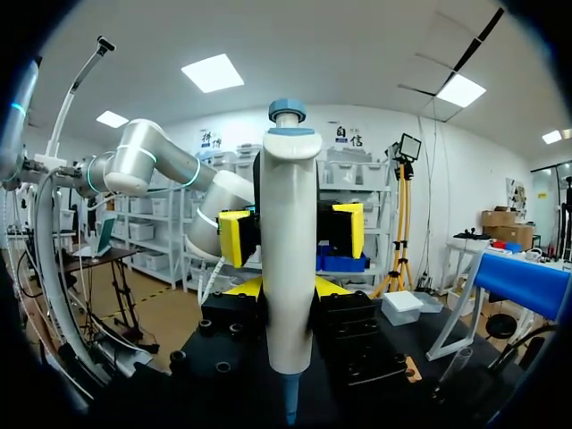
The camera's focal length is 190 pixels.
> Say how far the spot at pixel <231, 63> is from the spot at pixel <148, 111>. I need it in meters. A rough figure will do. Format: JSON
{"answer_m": 1.9}
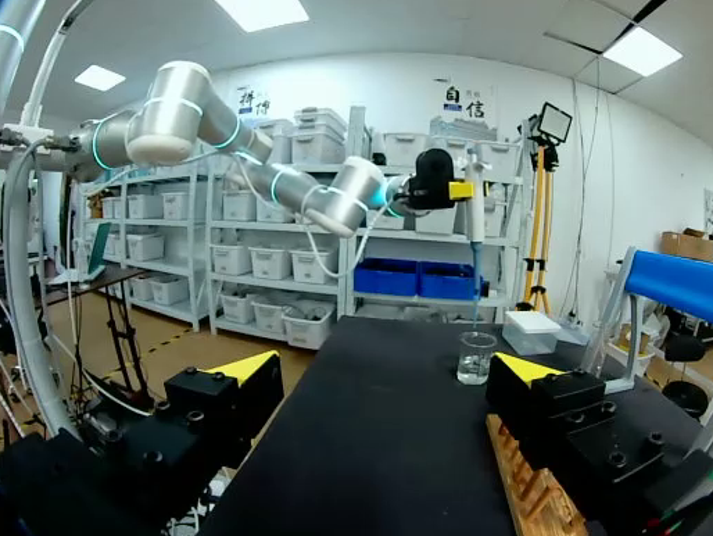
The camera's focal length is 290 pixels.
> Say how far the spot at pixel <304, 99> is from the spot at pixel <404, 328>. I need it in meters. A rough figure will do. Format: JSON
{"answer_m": 2.5}
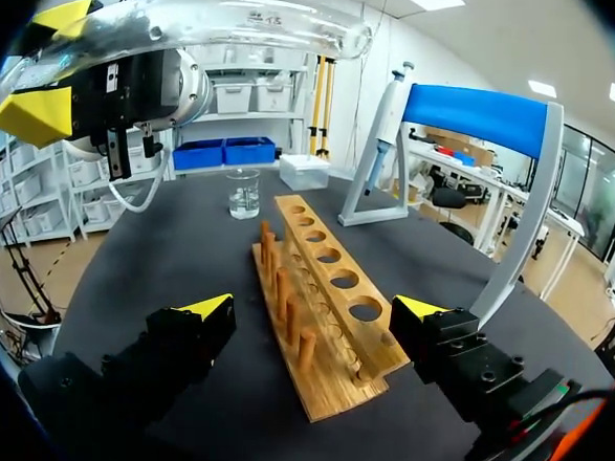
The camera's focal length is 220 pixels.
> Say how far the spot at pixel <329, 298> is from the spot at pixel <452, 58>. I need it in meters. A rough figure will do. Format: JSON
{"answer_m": 4.4}
